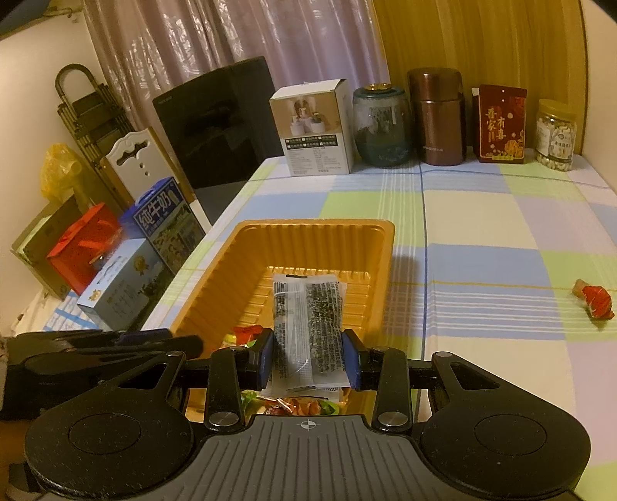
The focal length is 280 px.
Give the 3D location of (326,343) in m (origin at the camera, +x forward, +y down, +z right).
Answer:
(0.136, 0.037, 0.009)

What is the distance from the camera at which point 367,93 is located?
0.47 m

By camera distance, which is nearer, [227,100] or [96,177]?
[227,100]

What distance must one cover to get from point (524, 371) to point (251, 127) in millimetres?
847

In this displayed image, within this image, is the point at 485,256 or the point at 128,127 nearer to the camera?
the point at 485,256

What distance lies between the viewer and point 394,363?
0.273 feet

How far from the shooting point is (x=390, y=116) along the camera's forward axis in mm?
478

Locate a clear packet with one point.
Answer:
[307, 319]

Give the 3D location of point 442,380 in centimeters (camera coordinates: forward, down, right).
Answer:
(7.0, 3.2, 3.8)

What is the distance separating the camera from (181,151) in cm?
86.5

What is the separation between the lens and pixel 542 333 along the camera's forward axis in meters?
0.23

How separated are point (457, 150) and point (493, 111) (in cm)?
11.7

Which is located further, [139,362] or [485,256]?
[485,256]

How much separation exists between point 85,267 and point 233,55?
4.201 feet

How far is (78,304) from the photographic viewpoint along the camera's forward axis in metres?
0.62

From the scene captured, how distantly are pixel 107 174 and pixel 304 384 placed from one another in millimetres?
1372

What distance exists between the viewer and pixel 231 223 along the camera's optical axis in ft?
1.75

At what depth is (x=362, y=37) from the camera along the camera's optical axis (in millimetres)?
1033
